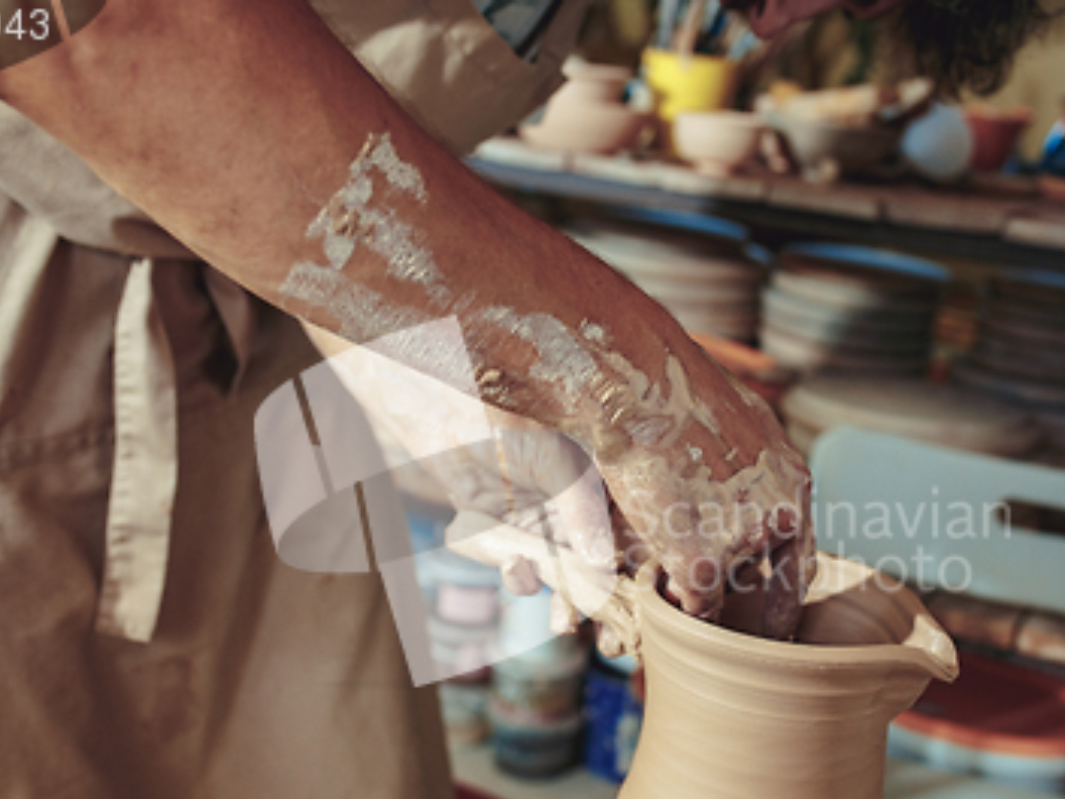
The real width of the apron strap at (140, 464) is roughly 0.03 m.
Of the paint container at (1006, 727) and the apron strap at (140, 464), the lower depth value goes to the apron strap.
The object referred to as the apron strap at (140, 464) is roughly 0.22 m long.
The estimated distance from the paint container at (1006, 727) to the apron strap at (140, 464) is 0.91 m.
